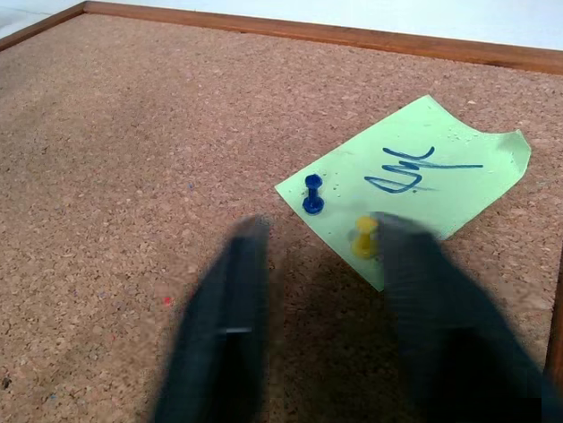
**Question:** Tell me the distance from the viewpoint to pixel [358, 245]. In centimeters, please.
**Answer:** 10.7 centimeters

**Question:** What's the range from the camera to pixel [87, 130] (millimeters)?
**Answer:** 167 millimeters

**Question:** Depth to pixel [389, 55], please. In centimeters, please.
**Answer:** 18.4 centimeters

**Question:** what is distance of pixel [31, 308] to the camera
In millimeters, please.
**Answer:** 105 millimeters

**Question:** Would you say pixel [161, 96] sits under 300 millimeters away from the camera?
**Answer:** Yes

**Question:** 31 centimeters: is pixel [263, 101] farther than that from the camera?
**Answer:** No

